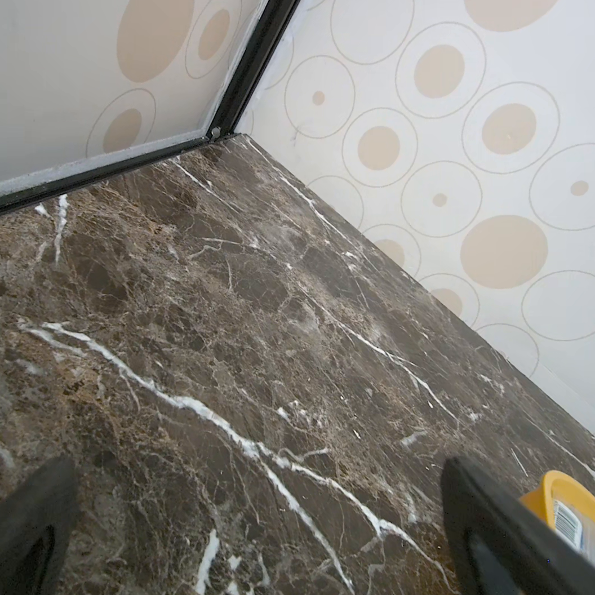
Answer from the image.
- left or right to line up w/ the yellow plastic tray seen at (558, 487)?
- right
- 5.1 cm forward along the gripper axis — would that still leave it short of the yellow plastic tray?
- yes
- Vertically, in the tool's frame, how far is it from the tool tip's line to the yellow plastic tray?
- down by 17.7 cm
